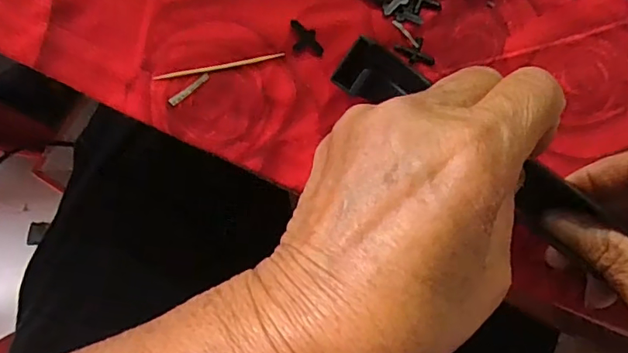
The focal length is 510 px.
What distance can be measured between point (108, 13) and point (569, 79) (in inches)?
9.11

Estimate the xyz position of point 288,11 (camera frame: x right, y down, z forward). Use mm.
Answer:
(-12, -82, 249)

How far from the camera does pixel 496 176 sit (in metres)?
0.144

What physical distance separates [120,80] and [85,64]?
0.69 inches

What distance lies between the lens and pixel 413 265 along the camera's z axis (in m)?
0.146

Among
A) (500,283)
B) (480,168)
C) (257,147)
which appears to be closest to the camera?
(480,168)

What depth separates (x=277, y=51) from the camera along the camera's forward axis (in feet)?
0.803

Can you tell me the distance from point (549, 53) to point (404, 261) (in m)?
0.173

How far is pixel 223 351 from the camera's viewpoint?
0.490ft

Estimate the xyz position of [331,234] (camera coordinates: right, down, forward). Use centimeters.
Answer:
(0.5, 1.8, 15.7)

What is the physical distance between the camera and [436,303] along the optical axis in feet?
0.491

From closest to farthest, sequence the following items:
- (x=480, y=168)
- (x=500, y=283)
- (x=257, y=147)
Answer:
1. (x=480, y=168)
2. (x=500, y=283)
3. (x=257, y=147)

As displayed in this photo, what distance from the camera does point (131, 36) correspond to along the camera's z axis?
0.799 ft

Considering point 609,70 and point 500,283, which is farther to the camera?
point 609,70

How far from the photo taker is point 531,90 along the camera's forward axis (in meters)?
0.161

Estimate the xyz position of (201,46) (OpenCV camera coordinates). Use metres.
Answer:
(-0.054, -0.063, 0.244)

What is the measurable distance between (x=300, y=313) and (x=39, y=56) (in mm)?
181

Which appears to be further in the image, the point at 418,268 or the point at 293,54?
the point at 293,54

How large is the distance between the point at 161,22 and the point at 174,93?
1.39 inches

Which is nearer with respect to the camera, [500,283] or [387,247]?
[387,247]

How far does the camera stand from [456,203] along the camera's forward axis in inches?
5.66

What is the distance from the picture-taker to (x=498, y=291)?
174mm

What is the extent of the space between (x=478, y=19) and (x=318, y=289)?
17.9 centimetres
